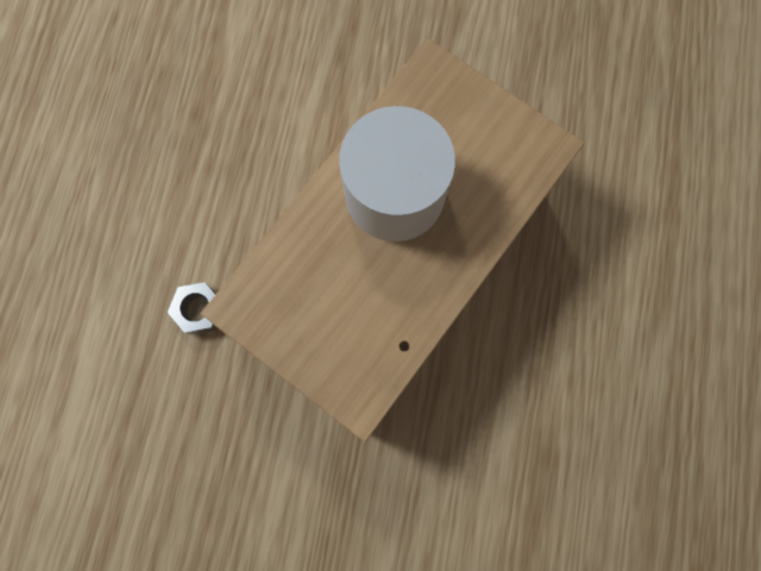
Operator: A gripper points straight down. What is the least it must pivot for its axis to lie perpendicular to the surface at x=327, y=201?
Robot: Roughly 0°.
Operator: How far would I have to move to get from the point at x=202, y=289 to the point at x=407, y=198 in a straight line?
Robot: Roughly 148 millimeters.
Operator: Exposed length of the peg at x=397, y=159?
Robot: Roughly 40 millimeters.
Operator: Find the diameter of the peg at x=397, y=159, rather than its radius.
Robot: Roughly 47 millimeters.
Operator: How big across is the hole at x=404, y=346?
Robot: Roughly 5 millimeters.
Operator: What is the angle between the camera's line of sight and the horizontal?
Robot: Roughly 79°.
